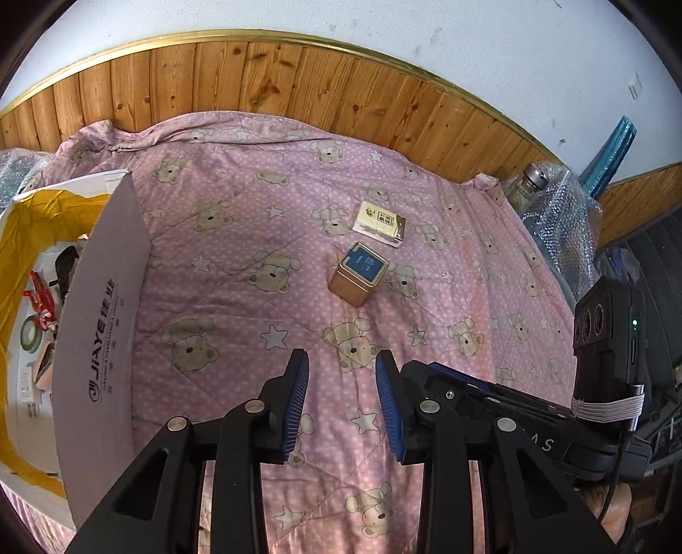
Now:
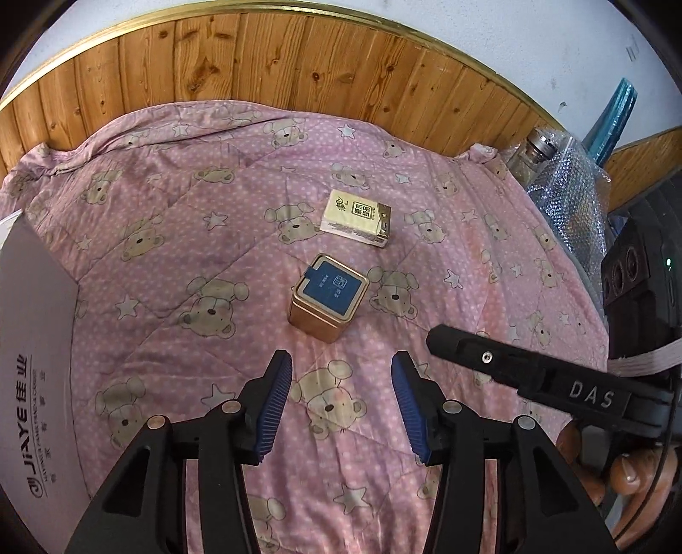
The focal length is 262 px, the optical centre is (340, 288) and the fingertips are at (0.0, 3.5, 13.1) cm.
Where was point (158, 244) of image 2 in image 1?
[227, 223]
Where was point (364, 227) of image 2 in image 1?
[385, 230]
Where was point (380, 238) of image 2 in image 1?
[396, 240]
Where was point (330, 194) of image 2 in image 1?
[362, 204]
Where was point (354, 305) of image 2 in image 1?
[378, 277]
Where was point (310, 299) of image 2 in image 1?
[349, 269]
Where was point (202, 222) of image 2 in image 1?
[263, 212]
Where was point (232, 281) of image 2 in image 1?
[288, 256]
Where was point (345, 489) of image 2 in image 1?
[360, 414]
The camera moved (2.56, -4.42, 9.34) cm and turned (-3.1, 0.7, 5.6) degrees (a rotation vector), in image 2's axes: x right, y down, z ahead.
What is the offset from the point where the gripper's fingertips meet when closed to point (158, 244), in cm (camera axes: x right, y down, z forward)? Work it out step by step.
Match in image 1: (227, 223)
Lens distortion: too large to triangulate
Estimated depth ≈ 22.3 cm
Right of the camera ≈ -19.1 cm
Down from the camera ≈ -4.6 cm
Offset = (right, down, depth) - fingertips = (-19.1, -4.6, 22.3) - (0.0, 3.5, 13.1) = (-19.1, -8.1, 9.2) cm
If I closed now, would that point be between the fingertips? no
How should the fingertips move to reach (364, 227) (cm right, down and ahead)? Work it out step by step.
Match in image 1: (385, 230)
Lens distortion: small
Without the rotation = (385, 230) rotated by (3.1, -0.7, -5.6) degrees = (376, 211)
Parallax in y = 211 - 227 = -16 px
Pixels from centre = 211 - 288 = -77 px
Depth = (focal length · move down - pixels from centre · move ahead) / parallax = (262 · (-4.42) - (-77) · 9.34) / (-16) = (-1158.04 - (-719.18)) / (-16) = -438.86 / (-16) = 27.4 cm
Right of the camera ≈ 2.6 cm
Down from the camera ≈ -6.6 cm
Offset = (right, down, depth) - fingertips = (2.6, -6.6, 27.4) - (0.0, 3.5, 13.1) = (2.6, -10.1, 14.3) cm
If I closed now, would that point be between the fingertips? no
